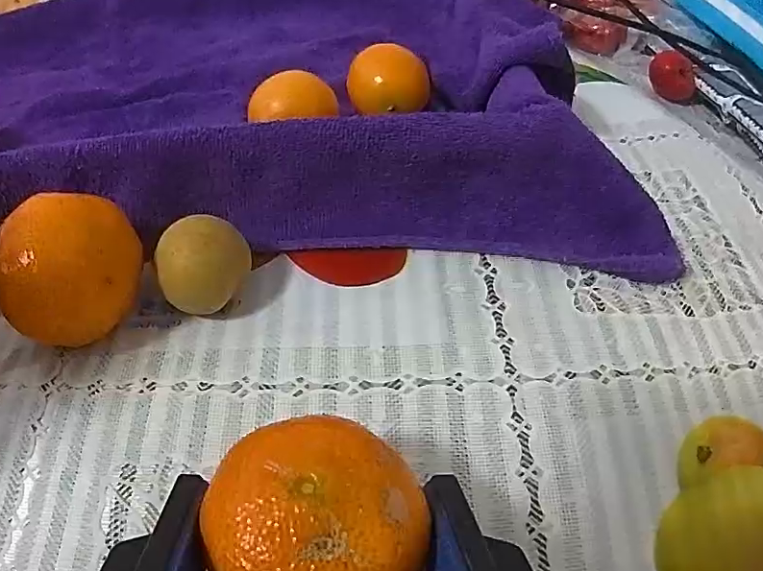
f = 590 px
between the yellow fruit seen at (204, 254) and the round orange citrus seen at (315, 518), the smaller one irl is the yellow fruit.
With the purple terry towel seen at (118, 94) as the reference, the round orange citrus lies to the right in the picture.
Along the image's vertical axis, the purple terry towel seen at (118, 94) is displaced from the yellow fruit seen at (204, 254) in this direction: up.
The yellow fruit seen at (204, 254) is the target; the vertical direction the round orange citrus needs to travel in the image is up.
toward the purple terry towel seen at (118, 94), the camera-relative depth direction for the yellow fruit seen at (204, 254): farther
